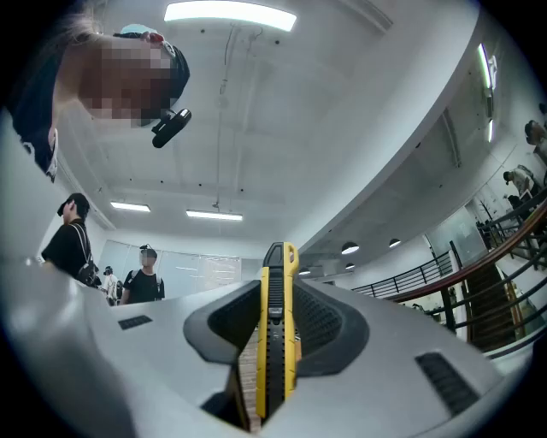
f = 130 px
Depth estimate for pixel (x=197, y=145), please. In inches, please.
95.9 in
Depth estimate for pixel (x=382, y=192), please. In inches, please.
150.6 in
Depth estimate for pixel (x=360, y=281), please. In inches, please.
304.9 in
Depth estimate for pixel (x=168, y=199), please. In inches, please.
128.8 in
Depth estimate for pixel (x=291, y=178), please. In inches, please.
132.6 in
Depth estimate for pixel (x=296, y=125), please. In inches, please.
90.4 in
